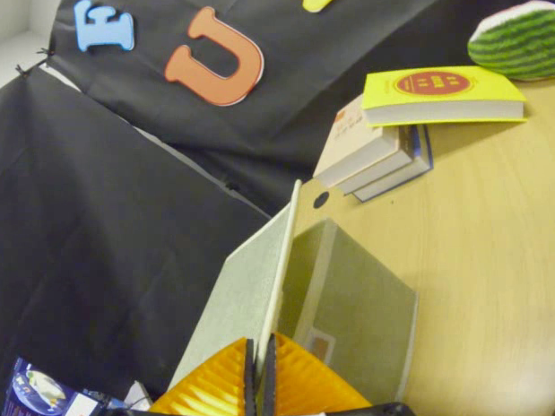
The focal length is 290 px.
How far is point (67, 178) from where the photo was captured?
0.913 metres

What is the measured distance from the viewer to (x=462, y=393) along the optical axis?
0.594 ft

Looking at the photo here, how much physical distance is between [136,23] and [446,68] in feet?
3.135

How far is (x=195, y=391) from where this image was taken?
3.22 inches

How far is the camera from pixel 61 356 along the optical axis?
704mm

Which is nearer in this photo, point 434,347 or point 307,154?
point 434,347

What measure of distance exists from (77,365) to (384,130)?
1.209 m

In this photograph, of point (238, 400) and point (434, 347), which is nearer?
point (238, 400)

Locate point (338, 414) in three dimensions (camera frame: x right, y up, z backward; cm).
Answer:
(1.9, -6.6, -6.1)

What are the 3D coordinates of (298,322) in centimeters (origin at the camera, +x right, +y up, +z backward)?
(1.5, -8.8, -18.4)

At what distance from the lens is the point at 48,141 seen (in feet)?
2.989

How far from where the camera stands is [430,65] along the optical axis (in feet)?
1.890

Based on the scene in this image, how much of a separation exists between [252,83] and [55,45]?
108.4cm

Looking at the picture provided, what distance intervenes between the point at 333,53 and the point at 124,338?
1213mm

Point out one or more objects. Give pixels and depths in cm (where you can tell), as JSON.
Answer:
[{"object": "counter", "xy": [507, 248], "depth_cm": 25.3}, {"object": "black cloth wall", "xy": [32, 248], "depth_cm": 78.4}, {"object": "yellow book", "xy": [446, 95], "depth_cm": 37.6}, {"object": "small blue packet", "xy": [46, 405]}, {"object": "storage box lid", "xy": [247, 290]}, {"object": "striped green watermelon-shaped cushion", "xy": [530, 42]}]

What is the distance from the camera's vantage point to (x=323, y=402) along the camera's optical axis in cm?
7.7

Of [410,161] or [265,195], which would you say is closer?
[410,161]

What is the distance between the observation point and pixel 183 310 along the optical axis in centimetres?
94.7
